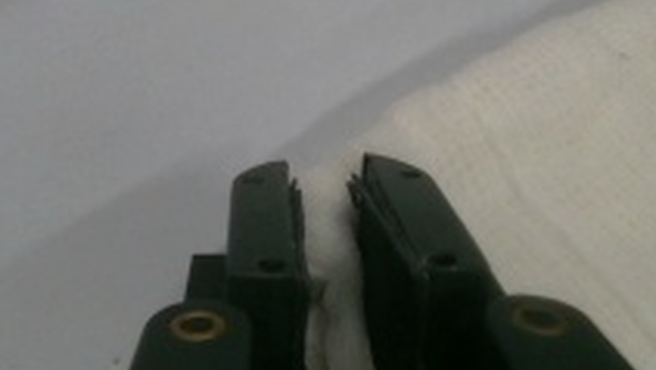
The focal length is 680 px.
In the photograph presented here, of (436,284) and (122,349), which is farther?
(122,349)

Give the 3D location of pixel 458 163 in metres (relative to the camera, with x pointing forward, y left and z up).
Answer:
(0.100, -0.018, 0.003)

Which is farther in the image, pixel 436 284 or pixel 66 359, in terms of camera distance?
pixel 66 359

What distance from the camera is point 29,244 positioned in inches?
4.11

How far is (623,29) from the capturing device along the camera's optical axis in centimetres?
12.0

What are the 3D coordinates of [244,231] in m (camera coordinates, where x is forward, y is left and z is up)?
(0.080, 0.010, -0.006)

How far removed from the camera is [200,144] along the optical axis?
4.72 inches

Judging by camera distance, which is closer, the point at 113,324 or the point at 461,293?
the point at 461,293

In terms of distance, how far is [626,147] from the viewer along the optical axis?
10.8 centimetres

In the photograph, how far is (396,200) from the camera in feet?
0.277

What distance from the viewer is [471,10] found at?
150mm

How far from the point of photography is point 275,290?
2.84 inches

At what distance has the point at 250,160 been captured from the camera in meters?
0.121

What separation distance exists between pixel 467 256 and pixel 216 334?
2.8 cm

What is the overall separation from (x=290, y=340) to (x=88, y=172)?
0.186 ft

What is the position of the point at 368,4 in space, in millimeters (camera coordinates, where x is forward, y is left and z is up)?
(144, -8, 38)

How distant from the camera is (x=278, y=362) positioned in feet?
0.242

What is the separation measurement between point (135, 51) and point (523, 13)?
0.280 feet

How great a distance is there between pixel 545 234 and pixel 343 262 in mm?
30

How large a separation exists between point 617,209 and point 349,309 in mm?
43
